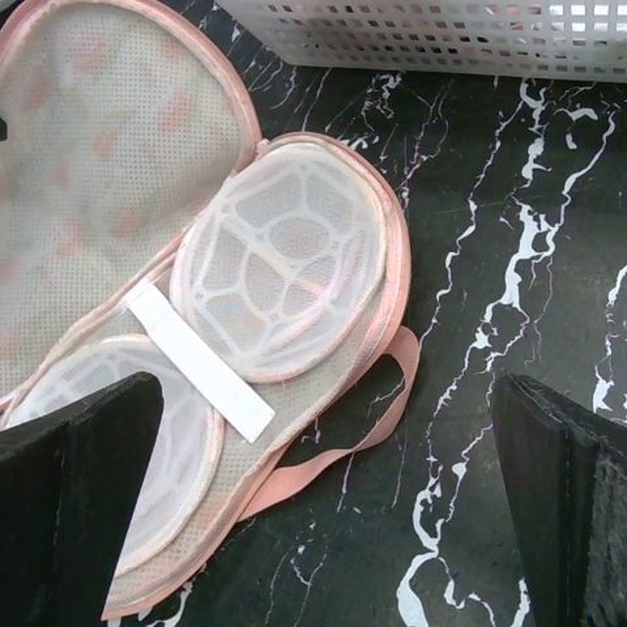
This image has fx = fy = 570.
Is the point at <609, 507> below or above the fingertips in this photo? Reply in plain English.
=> The point at <609, 507> appears below the fingertips in the photo.
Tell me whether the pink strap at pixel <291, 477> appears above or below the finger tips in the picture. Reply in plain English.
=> In the picture, the pink strap at pixel <291, 477> is below the finger tips.
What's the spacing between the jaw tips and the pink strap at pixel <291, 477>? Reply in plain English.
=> Distance from the claw tips to the pink strap at pixel <291, 477> is estimated at 173 millimetres.
